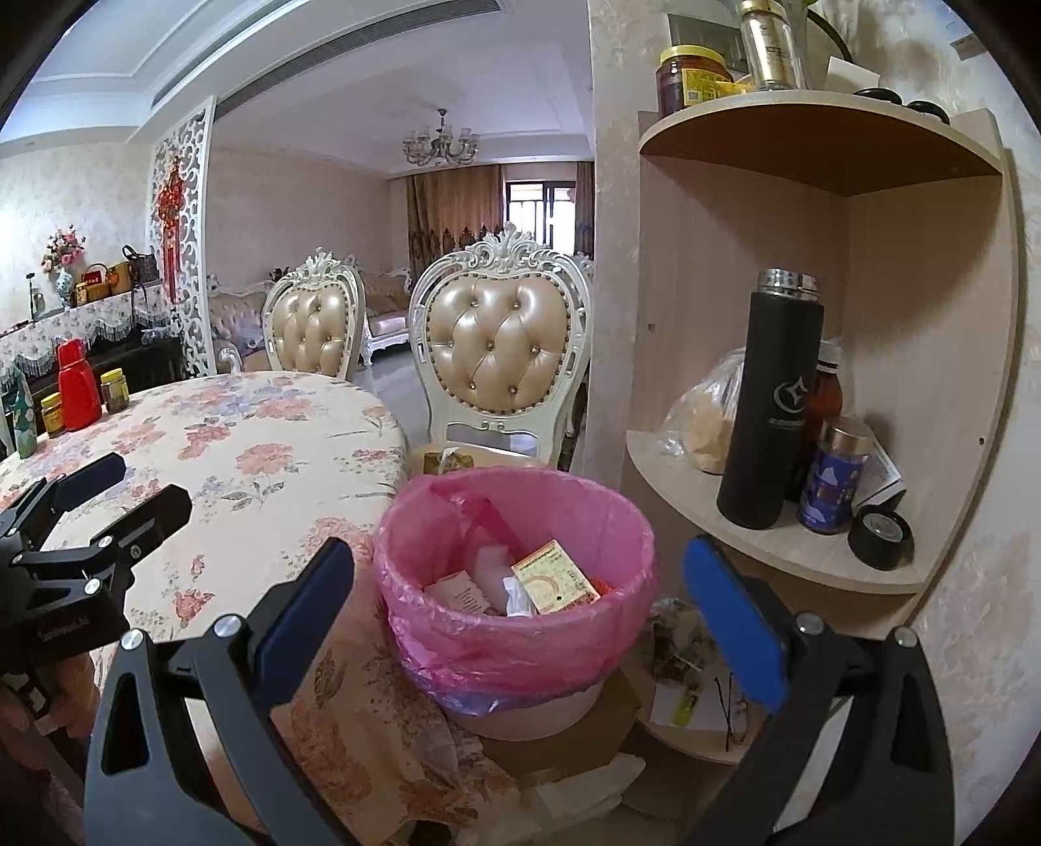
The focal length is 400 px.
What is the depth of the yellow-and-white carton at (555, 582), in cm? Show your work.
Physical size ≈ 5.2 cm
Edge pixels: (530, 599), (578, 567)
Size in pixels = √((578 - 530)² + (599 - 567)²) = 58 px
Distance = focal length × physical size / size in pixels = 400 × 5.2 / 58 = 35.9 cm
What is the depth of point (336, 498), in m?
0.399
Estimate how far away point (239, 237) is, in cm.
282.1
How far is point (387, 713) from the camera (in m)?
0.286
